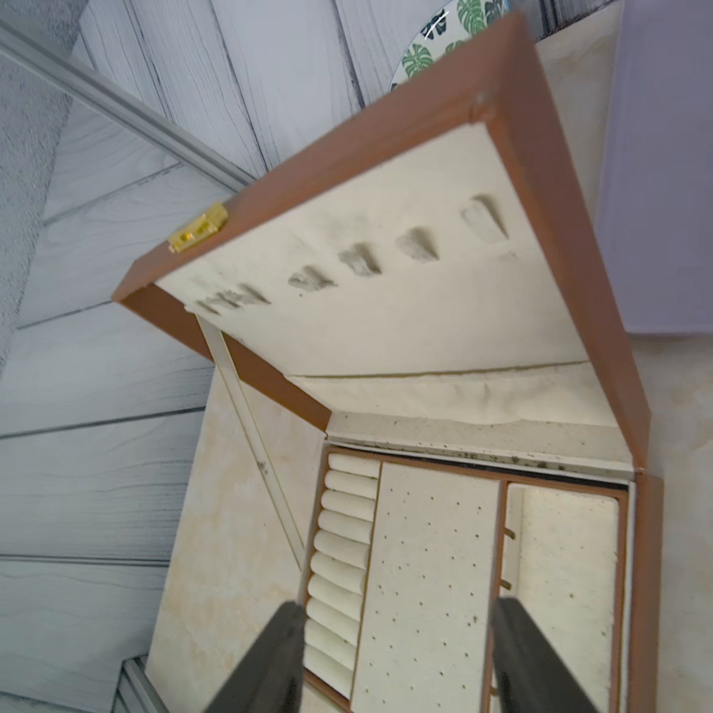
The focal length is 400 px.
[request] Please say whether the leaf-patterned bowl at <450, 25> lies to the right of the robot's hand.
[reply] Yes
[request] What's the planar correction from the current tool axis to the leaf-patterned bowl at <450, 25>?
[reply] Right by 0.045 m / up by 0.191 m
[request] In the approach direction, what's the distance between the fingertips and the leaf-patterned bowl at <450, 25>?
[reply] Approx. 0.378 m
